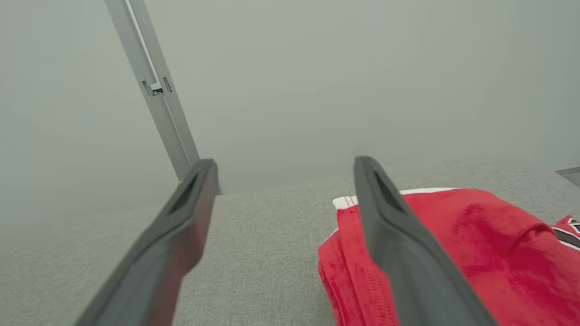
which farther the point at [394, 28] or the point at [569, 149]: point at [569, 149]
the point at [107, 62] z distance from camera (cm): 73
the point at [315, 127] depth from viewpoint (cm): 80
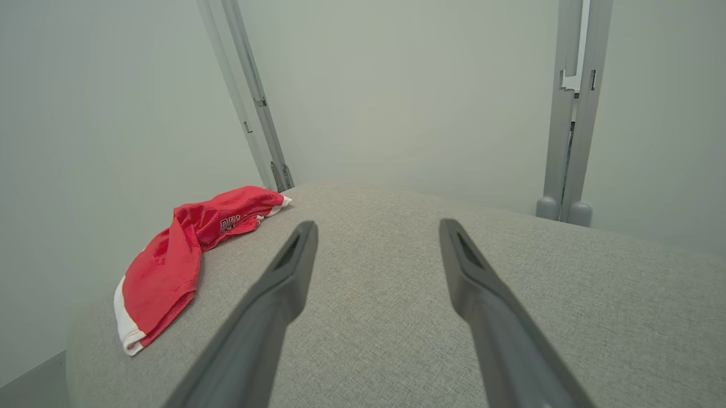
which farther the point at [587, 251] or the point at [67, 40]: point at [67, 40]
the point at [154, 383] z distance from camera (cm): 29
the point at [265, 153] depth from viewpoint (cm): 131
